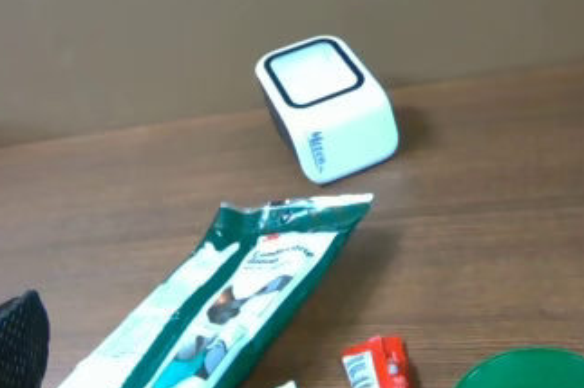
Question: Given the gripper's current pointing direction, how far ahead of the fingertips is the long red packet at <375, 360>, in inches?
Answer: About 6.0 inches, forward only.

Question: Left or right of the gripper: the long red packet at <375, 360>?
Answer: Looks like right.

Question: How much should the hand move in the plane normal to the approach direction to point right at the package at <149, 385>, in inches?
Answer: To center the package at <149, 385> on the tool axis, the gripper moves 3.7 inches to the left and 7.1 inches down.

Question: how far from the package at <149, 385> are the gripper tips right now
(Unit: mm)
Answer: Distance is 249 millimetres.

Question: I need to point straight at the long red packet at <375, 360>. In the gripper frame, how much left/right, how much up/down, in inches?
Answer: Shift 0.9 inches to the right and 6.8 inches down.

